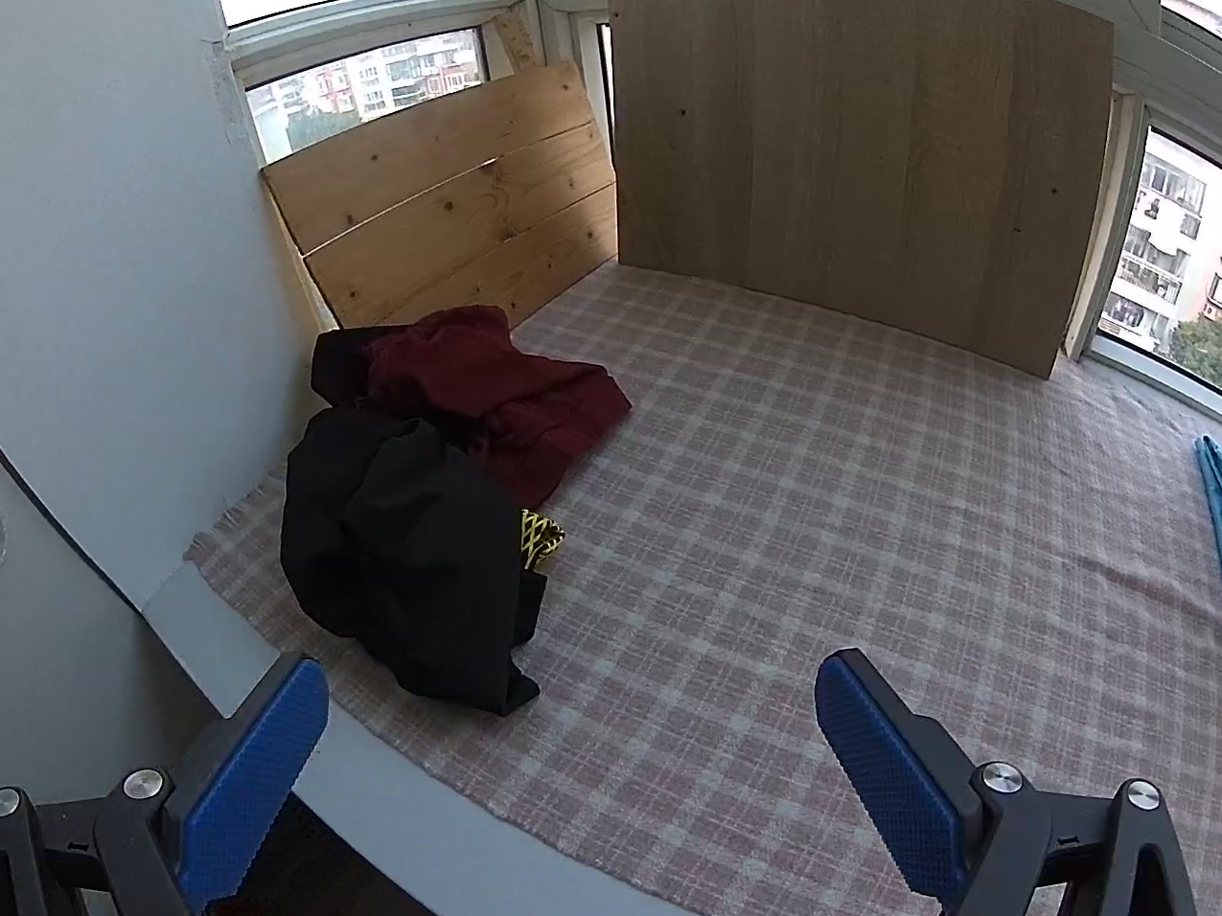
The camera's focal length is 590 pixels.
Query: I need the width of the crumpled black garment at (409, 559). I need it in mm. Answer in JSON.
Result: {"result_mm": 144}
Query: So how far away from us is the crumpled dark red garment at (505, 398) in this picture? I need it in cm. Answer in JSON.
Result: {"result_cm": 48.5}
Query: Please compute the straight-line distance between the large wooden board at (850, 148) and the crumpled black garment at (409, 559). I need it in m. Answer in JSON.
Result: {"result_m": 0.566}
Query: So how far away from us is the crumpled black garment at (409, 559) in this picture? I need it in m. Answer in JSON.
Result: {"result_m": 0.341}
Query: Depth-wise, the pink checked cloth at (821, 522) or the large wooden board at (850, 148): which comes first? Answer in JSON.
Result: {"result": "pink checked cloth"}
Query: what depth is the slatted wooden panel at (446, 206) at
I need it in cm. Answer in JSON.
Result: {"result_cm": 55.1}
